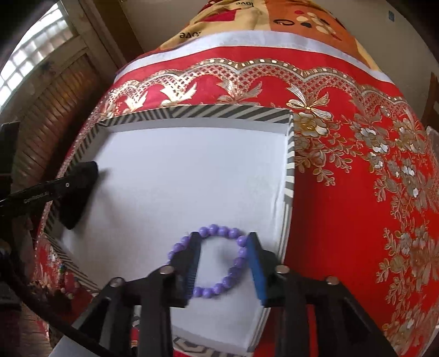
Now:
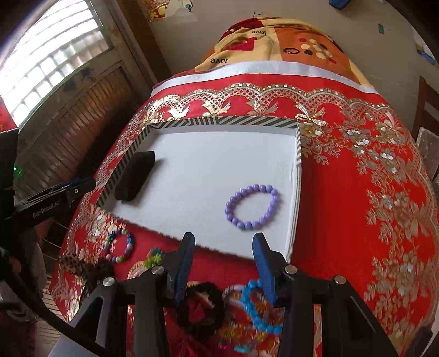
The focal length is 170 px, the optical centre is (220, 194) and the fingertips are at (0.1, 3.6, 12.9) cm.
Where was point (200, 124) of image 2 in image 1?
[150, 119]
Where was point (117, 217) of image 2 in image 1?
[58, 249]
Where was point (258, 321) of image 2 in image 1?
out of view
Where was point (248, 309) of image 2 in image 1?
out of view
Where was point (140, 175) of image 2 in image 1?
[81, 193]
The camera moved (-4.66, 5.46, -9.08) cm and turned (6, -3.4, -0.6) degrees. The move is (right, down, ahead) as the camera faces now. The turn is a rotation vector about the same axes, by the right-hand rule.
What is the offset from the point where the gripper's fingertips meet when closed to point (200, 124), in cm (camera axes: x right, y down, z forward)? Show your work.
In image 1: (150, 119)
Lens distortion: too large to triangulate
Estimated depth ~ 31.9 cm
Right of the camera ~ -4.1 cm
Down from the camera ~ -14.1 cm
From the fingertips = (right, down, depth) - fingertips = (-4.1, -14.1, 31.9) - (0.1, 3.6, 12.9) = (-4.2, -17.7, 19.0) cm
Between the fingers? no
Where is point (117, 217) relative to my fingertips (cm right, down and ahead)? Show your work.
In image 1: (58, 249)
Lens distortion: too large to triangulate
Estimated depth ~ 23.5 cm
Right of the camera ~ -16.7 cm
Down from the camera ~ 3.7 cm
From the fingertips = (right, down, depth) - fingertips = (-16.7, 3.7, 23.5) - (0.1, 3.6, 12.9) = (-16.8, 0.1, 10.6) cm
Between the fingers? no
